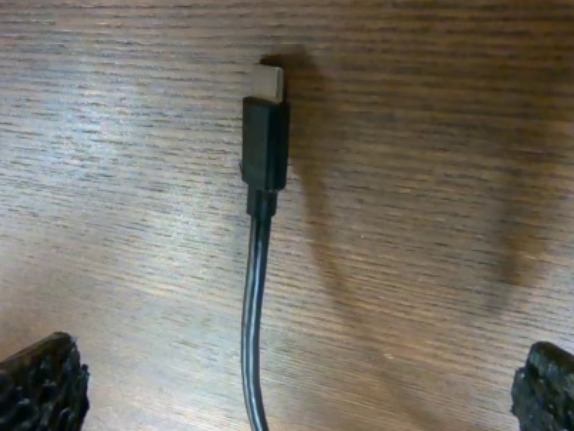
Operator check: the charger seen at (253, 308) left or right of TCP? left
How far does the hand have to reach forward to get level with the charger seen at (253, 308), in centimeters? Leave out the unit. 1.8
